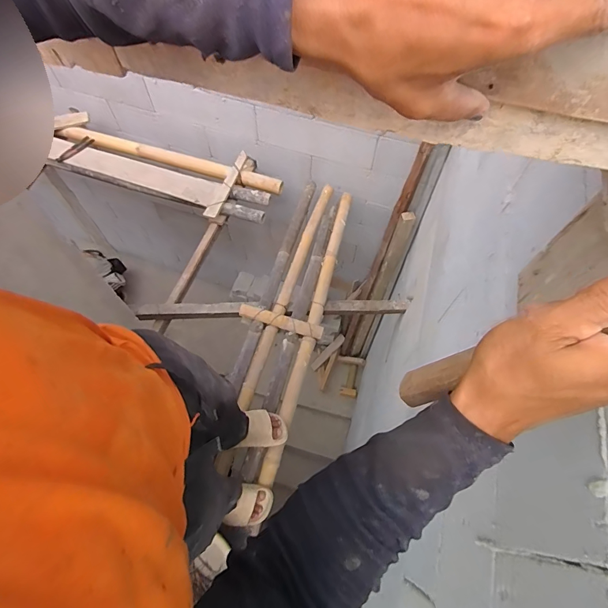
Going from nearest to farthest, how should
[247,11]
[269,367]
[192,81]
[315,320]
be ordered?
[247,11] → [192,81] → [269,367] → [315,320]

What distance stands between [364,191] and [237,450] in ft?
4.712

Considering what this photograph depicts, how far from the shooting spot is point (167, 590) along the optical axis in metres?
0.248

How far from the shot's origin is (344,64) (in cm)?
20.1

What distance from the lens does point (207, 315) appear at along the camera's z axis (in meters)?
1.688

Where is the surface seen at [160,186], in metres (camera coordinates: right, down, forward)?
(-0.780, -0.638, 2.062)

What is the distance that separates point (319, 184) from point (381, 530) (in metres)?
2.043

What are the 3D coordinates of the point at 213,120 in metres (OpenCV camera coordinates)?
(-0.497, -1.007, 2.086)

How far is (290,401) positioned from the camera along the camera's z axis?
1.479 m

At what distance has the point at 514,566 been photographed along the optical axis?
0.426 m

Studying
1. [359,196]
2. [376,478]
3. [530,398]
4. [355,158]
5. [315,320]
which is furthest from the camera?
[359,196]

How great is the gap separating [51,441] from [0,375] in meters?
0.044

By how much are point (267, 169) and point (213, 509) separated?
1.922 metres

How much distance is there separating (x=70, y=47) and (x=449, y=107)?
1.036 feet

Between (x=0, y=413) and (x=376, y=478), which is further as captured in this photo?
(x=376, y=478)

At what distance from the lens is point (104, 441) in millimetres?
263

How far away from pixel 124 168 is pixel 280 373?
148.5 cm

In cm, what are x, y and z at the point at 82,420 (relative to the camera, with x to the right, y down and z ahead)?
(-14.3, 7.5, 24.4)

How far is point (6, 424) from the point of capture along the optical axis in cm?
18.9

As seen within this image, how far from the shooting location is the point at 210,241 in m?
1.988

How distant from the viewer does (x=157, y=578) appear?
0.802ft

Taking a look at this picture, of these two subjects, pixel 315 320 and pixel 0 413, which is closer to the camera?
pixel 0 413

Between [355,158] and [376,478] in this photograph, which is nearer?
[376,478]
